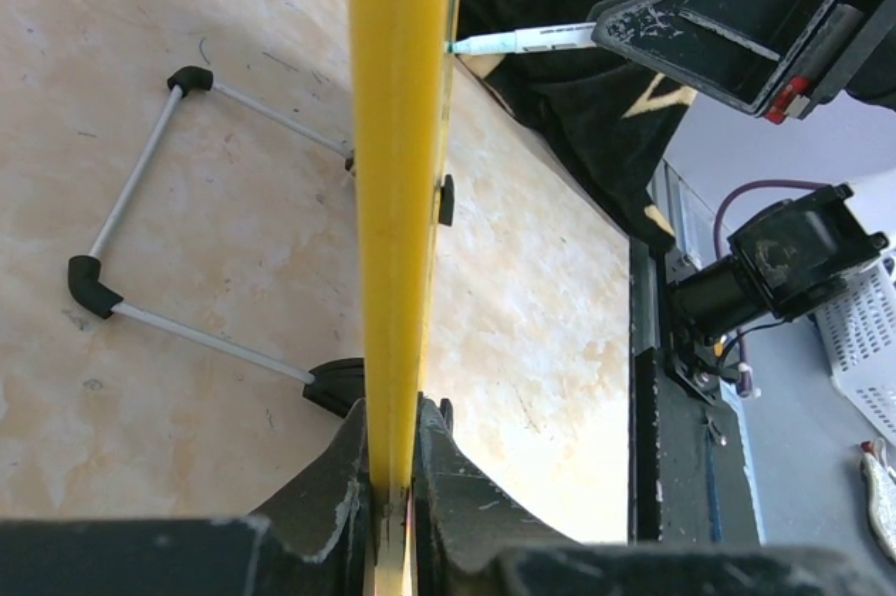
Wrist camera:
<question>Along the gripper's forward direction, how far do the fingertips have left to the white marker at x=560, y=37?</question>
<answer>approx. 199mm</answer>
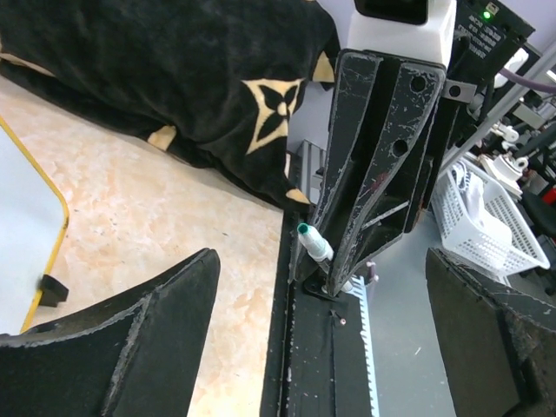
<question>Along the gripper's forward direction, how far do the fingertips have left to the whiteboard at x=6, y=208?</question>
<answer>approx. 115mm</answer>
